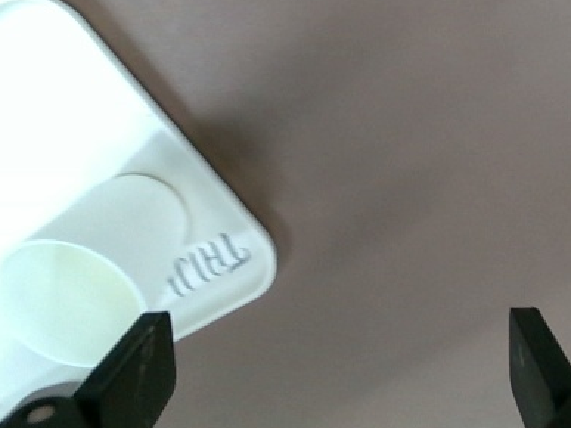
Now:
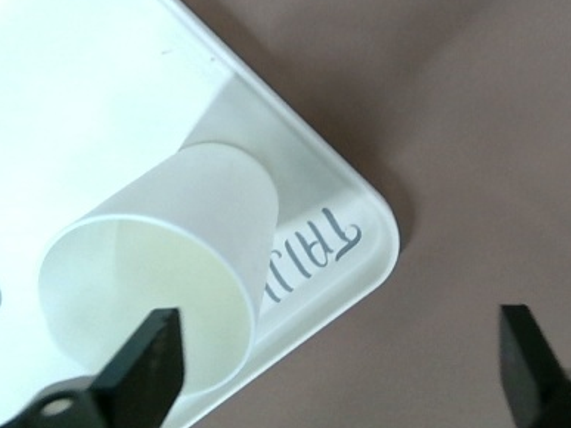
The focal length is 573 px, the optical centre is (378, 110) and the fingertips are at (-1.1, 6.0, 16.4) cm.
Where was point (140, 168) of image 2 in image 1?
[82, 184]
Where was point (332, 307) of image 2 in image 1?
[220, 307]
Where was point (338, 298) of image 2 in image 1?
[225, 301]
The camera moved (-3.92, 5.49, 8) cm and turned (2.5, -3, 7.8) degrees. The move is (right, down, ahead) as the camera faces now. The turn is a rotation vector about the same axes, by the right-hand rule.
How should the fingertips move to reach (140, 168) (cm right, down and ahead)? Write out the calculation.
In image 1: (82, 184)
Lens distortion: small
With the camera's turn undone = (82, 184) rotated by (-2.5, 3, -7.8) degrees = (131, 244)
Parallax in y = 244 - 168 = 76 px
Pixels from centre = 244 - 110 = 134 px
Depth = (focal length * move down - pixels from centre * move ahead) / parallax = (573 * 5.49 - 134 * 8) / 76 = (3145.77 - 1072) / 76 = 2073.77 / 76 = 27.3 cm
Right of the camera = (x - centre x) * depth / focal length = (140 - 378) * 27.3 / 573 = -11.3 cm
Down from the camera = (y - centre y) * depth / focal length = (168 - 110) * 27.3 / 573 = 2.8 cm
From the fingertips = (right, down, depth) - fingertips = (-11.3, 2.8, 27.3) - (-1.1, 6.0, 16.4) = (-10.2, -3.2, 10.9) cm
Would closing now pinch that exact spot? no
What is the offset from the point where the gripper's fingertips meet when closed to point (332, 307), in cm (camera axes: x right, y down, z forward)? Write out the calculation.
In image 1: (220, 307)
Lens distortion: small
With the camera's turn undone = (220, 307) rotated by (-2.5, 3, -7.8) degrees = (279, 351)
Parallax in x = 279 - 332 = -53 px
Pixels from centre = 279 - 378 = -99 px
Depth = (focal length * move right - pixels from centre * move ahead) / parallax = (573 * (-3.92) - (-99) * 8) / (-53) = (-2246.16 - (-792)) / (-53) = -1454.16 / (-53) = 27.4 cm
Right of the camera = (x - centre x) * depth / focal length = (332 - 378) * 27.4 / 573 = -2.2 cm
Down from the camera = (y - centre y) * depth / focal length = (307 - 110) * 27.4 / 573 = 9.4 cm
From the fingertips = (right, down, depth) - fingertips = (-2.2, 9.4, 27.4) - (-1.1, 6.0, 16.4) = (-1.1, 3.4, 11.0) cm
Would closing now pinch that exact spot? no
